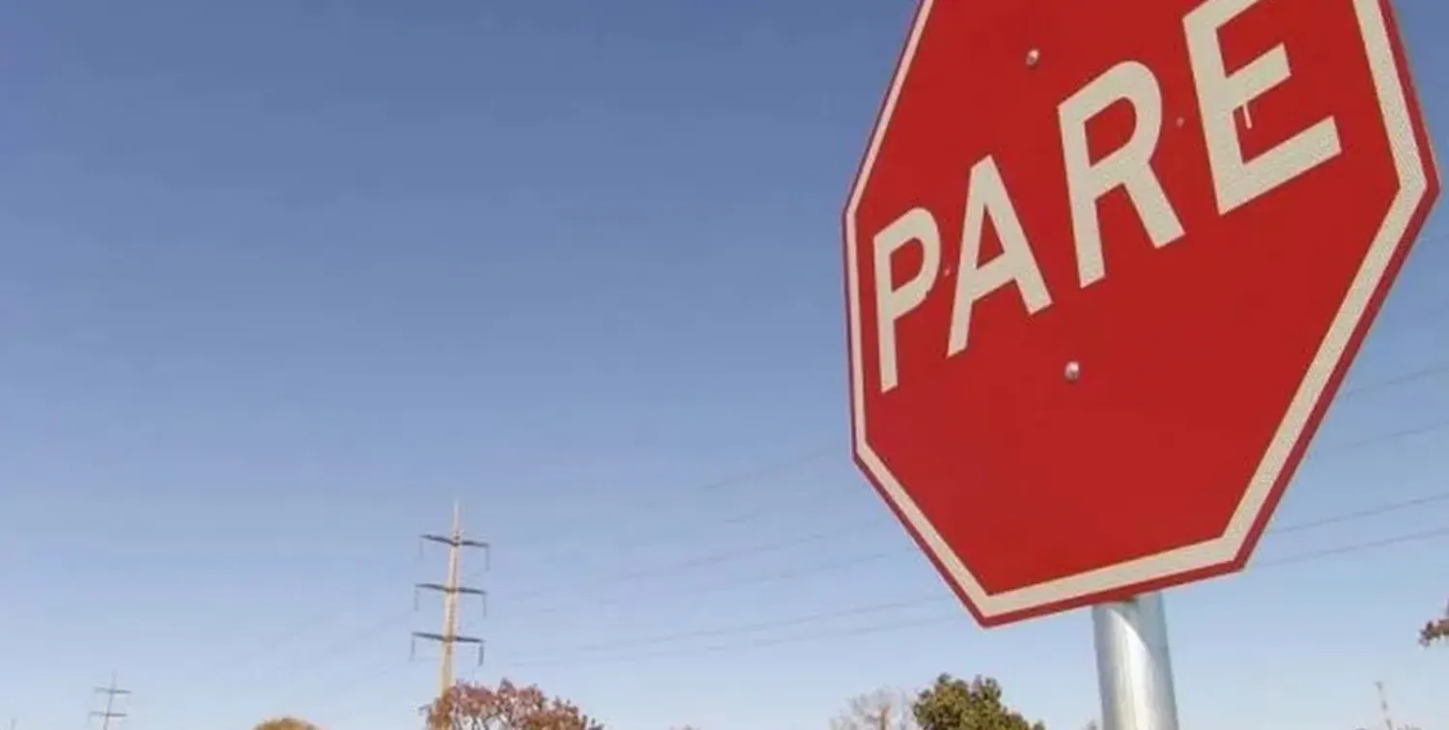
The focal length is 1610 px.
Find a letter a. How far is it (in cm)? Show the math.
Location: (999, 266)
Edges: (965, 348), (994, 159)
Span in pixels = sqrt((994 - 965)**2 + (348 - 159)**2) = 191 px
Real span ~ 25.0 cm
Distance = focal length * real span / span in pixels = 1610 * 25.0 / 191 = 210.7 cm
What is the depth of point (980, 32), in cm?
214.0
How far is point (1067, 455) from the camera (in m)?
2.063
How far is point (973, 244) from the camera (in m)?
2.120
